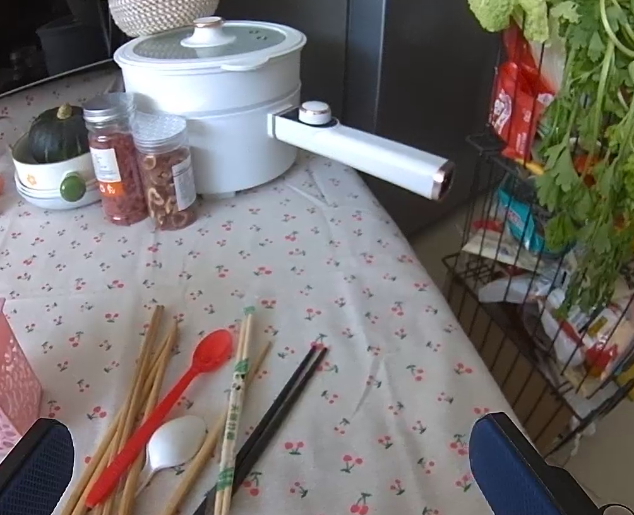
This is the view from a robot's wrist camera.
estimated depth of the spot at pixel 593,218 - 34 cm
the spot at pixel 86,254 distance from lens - 49 cm
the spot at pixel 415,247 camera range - 101 cm
